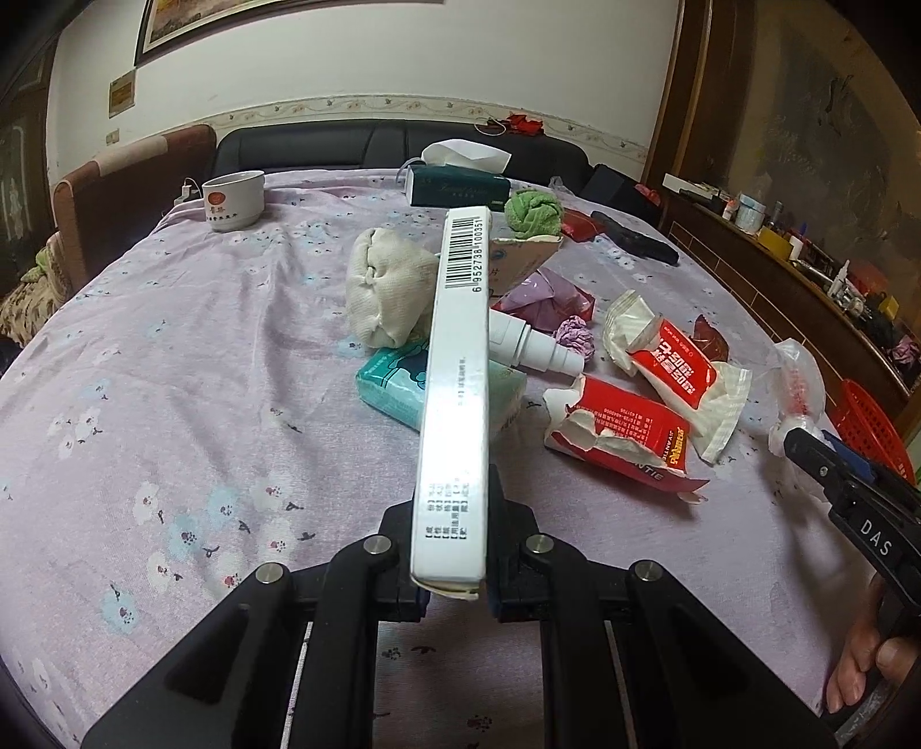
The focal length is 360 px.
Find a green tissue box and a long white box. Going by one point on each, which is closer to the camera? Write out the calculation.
Green tissue box: at (430, 185), depth ≈ 43.6 cm
Long white box: at (452, 477), depth ≈ 7.1 cm
Compare the depths: 7.1 < 43.6
Closer: long white box
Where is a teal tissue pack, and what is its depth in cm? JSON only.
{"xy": [391, 381], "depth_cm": 16.5}
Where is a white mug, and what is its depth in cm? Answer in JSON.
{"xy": [235, 199], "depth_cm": 31.6}
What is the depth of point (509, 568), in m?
0.073
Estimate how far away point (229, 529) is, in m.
0.113
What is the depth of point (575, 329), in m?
0.223
